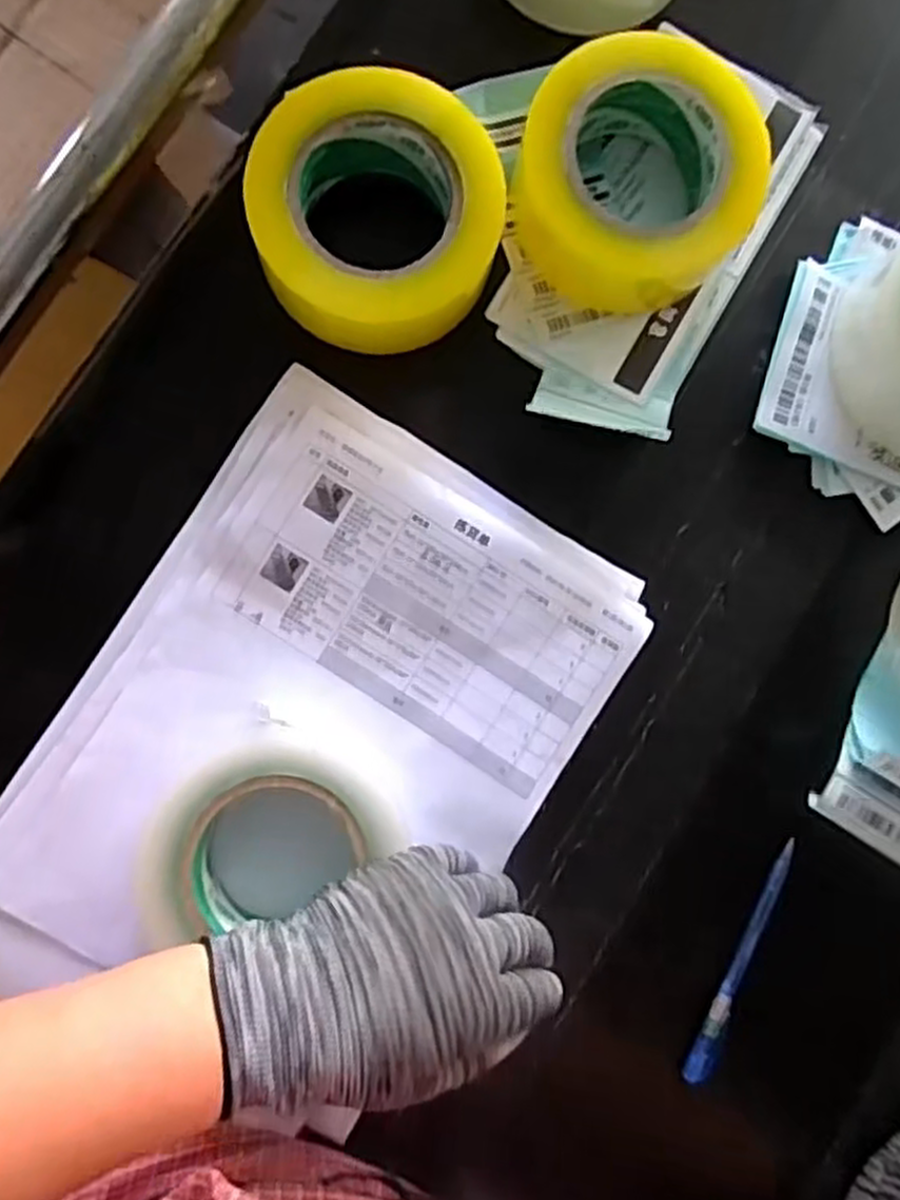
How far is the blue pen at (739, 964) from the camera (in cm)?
43.2
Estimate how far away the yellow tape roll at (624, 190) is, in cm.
42.0
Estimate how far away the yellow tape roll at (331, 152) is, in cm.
40.4
